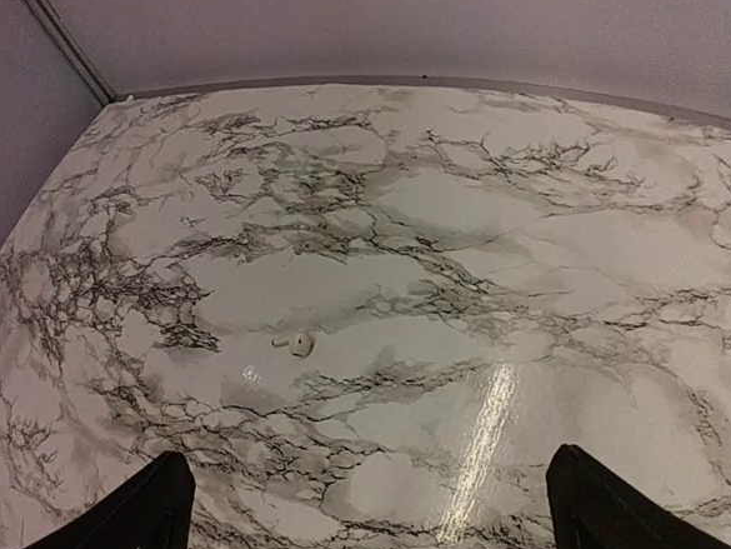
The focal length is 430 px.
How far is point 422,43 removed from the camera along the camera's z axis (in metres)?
0.41

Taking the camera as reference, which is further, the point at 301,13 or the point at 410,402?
the point at 301,13

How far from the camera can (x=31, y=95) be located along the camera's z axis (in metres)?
0.57

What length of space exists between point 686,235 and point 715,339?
8.4 centimetres

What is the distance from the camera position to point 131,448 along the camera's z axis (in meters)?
0.29

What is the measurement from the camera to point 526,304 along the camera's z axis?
27.2 cm

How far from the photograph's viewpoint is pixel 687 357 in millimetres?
219

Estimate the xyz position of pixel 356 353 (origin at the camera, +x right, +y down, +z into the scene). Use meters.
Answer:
(-0.006, 0.053, 0.288)

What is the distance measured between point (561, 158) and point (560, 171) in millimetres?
16

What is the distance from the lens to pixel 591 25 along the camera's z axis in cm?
31.5

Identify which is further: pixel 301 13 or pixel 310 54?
pixel 310 54

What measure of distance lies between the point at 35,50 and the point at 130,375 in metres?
0.67

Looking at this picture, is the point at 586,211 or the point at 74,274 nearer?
the point at 586,211

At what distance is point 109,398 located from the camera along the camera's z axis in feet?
1.06

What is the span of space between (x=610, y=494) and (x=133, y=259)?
450mm

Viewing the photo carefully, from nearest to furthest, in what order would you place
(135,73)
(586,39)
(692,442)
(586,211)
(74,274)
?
(692,442) → (586,211) → (586,39) → (74,274) → (135,73)

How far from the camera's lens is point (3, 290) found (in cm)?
47.1

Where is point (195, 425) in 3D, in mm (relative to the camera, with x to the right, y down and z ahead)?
(-126, 113, 290)

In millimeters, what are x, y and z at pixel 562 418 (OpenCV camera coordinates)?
(117, 86, 228)

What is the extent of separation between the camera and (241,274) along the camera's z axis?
0.35 metres

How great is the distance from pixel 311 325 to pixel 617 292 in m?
0.22

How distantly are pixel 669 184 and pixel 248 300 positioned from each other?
356 millimetres

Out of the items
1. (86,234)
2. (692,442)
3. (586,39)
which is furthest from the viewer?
(86,234)
